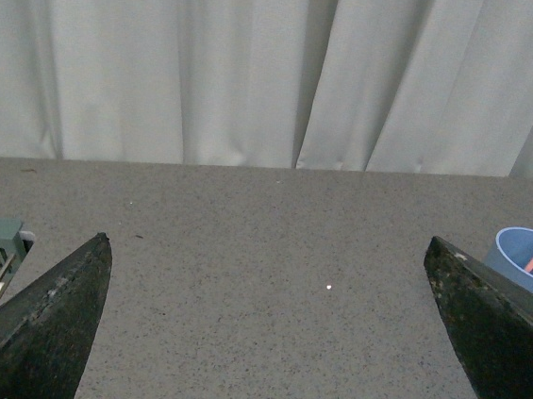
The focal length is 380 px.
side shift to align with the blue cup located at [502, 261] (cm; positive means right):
+24.9
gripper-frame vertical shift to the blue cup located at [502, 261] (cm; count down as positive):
+18.0
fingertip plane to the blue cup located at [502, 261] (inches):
7.4
